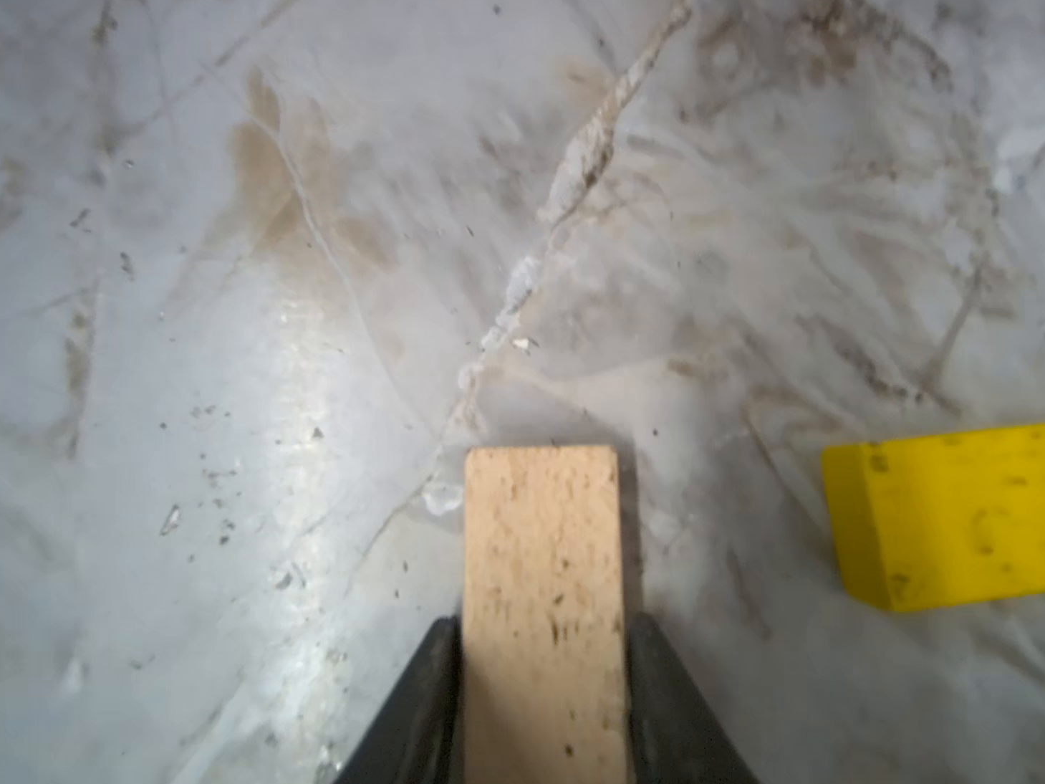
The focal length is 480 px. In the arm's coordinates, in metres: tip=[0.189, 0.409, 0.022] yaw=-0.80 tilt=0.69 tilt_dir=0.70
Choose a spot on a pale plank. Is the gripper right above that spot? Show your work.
Pale plank: at (542, 537)
Going straight down, the gripper lands at: (548, 642)
Error right in the image ≈ -0.002 m
Error up in the image ≈ 0.019 m
Image right, in the arm's axes = (cos(yaw), sin(yaw)) = (cos(-0.80), sin(-0.80)) = (0.697, -0.717)
Image up, in the arm's axes = (-sin(yaw), cos(yaw)) = (0.717, 0.697)
Move = error right * image right + error up * image up = -0.002 * (0.697, -0.717) + 0.019 * (0.717, 0.697) = (0.012, 0.015) m
Goal = tip + move = (0.189, 0.409) + (0.012, 0.015) = (0.201, 0.424) m
Distance to move = sqrt(0.012^2 + 0.015^2) = 0.019 m
Lined up (within 0.02 m)? 0.019 < 0.02, so yes
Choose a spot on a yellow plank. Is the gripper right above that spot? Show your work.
Yellow plank: at (1029, 508)
Going straight down, the gripper lands at: (548, 642)
Error right in the image ≈ 0.092 m
Error up in the image ≈ 0.025 m
Image right, in the arm's axes = (cos(yaw), sin(yaw)) = (cos(-0.80), sin(-0.80)) = (0.697, -0.717)
Image up, in the arm's axes = (-sin(yaw), cos(yaw)) = (0.717, 0.697)
Move = error right * image right + error up * image up = 0.092 * (0.697, -0.717) + 0.025 * (0.717, 0.697) = (0.082, -0.049) m
Goal = tip + move = (0.189, 0.409) + (0.082, -0.049) = (0.271, 0.360) m
Distance to move = sqrt(0.082^2 + (-0.049)^2) = 0.096 m
Lined up (within 0.02 m)? 0.096 >= 0.02, so no
